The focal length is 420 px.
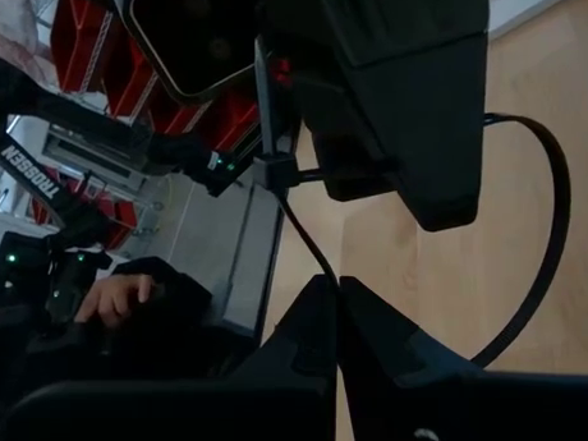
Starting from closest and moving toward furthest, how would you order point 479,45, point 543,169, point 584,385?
point 584,385, point 479,45, point 543,169

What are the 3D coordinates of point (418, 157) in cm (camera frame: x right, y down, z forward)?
(2.8, -1.4, 9.4)

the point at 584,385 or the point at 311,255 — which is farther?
the point at 311,255

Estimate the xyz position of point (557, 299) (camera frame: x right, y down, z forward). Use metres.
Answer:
(0.131, 0.039, 0.205)

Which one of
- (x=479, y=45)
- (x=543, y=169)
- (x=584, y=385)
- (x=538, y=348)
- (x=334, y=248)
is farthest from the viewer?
(x=334, y=248)

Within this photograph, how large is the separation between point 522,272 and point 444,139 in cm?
16.8

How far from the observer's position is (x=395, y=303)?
0.299m

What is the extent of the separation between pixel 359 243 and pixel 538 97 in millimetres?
172

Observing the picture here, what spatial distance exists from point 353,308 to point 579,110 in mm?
228

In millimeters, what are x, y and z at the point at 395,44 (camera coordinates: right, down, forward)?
(24, -43, 100)

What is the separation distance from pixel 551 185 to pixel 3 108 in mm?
627

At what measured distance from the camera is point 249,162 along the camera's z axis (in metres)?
0.709

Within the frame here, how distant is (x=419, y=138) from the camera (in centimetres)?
9.5

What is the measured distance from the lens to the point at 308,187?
48.8 centimetres

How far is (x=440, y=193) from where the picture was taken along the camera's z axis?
9.2cm

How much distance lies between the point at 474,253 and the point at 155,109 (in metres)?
2.471

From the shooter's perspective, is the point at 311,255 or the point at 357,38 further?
the point at 311,255

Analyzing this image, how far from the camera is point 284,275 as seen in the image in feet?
1.476

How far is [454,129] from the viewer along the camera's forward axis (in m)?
0.093

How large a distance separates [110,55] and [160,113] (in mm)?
413

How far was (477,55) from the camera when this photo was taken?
0.313 feet

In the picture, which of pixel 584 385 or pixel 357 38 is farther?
pixel 357 38

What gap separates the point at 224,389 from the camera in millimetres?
35
